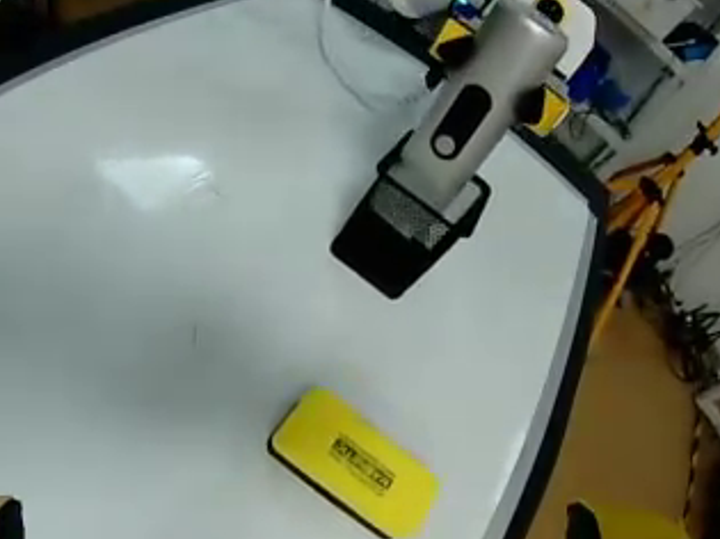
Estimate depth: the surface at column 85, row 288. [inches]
~11.3 inches
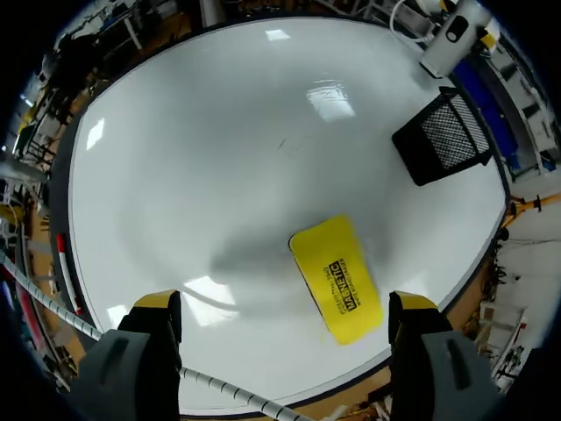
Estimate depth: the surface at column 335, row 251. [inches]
~5.3 inches
